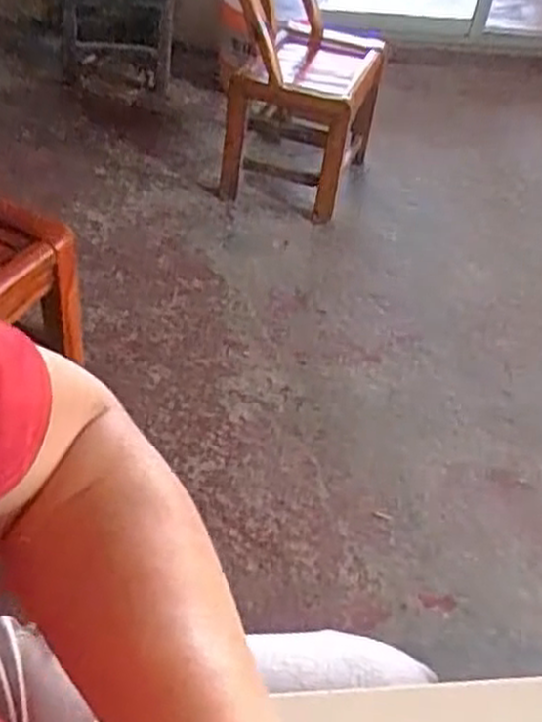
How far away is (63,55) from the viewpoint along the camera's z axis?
6.377 ft

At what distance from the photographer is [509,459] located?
1442 millimetres

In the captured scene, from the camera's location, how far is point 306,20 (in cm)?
184.2

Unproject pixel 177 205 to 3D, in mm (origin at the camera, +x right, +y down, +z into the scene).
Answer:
(-219, -363, 1774)

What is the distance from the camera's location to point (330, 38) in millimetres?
1814

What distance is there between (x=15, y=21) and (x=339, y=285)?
109.1cm

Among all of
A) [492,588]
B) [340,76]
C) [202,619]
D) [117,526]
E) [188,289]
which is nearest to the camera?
[202,619]

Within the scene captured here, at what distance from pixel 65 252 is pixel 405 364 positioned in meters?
0.74

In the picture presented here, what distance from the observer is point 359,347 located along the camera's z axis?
63.42 inches

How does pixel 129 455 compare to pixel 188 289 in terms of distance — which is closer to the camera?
pixel 129 455

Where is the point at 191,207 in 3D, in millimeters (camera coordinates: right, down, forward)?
(-185, -358, 1771)

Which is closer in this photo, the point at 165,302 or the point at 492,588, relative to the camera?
the point at 492,588

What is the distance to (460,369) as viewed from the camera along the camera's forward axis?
1.62 meters

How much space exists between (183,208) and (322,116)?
380 millimetres

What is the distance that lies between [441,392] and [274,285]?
43.3 cm

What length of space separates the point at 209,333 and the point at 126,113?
2.566 feet

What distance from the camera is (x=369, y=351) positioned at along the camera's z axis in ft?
5.26

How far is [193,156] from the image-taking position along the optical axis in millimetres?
1902

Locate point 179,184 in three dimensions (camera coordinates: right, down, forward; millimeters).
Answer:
(-225, -434, 1858)

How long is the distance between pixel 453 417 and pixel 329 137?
667mm

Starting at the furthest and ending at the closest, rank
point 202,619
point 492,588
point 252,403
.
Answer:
point 252,403, point 492,588, point 202,619

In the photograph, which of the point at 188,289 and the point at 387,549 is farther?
the point at 188,289

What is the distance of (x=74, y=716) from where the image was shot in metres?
0.53
